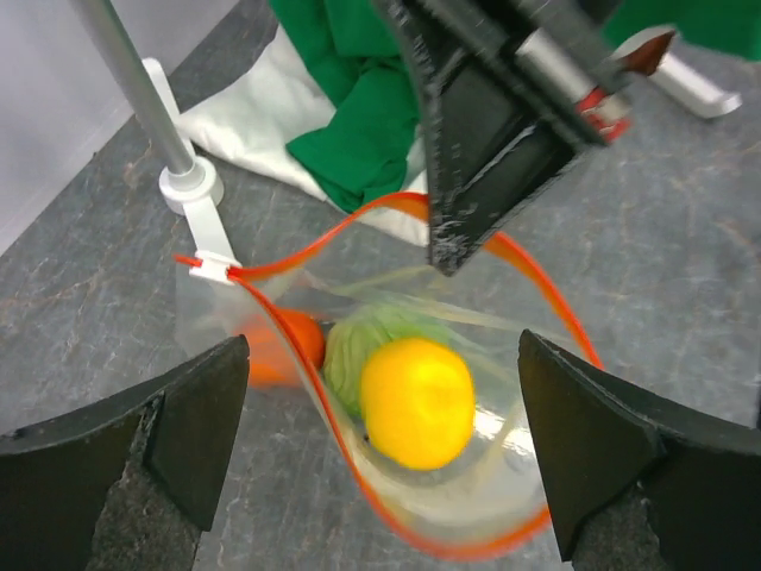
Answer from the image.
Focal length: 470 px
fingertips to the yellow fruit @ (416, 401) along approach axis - 0.028 m
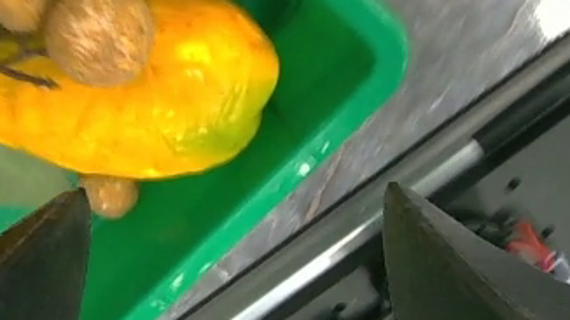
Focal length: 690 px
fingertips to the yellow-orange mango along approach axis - 0.046 m
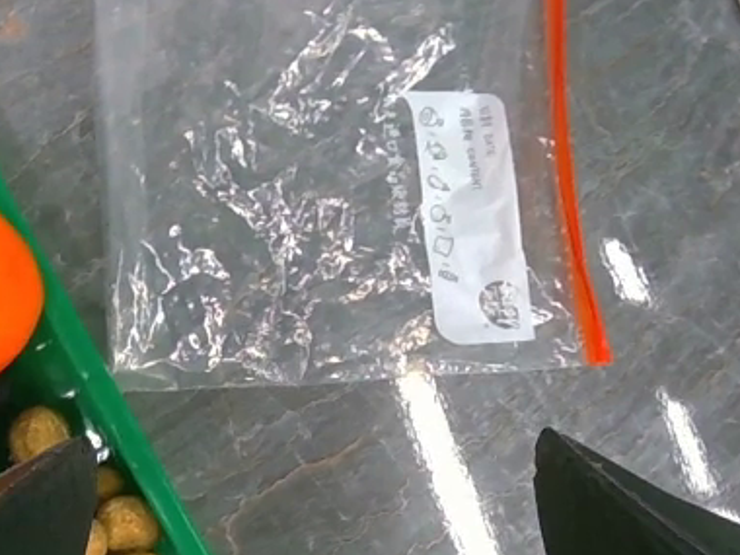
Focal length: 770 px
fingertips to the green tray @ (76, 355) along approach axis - 0.118 m
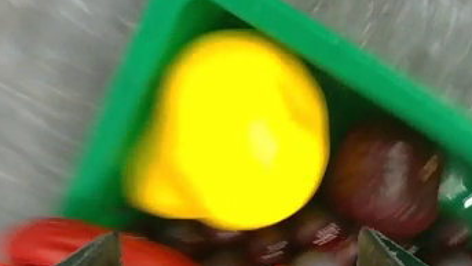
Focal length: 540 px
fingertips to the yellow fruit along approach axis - 0.051 m
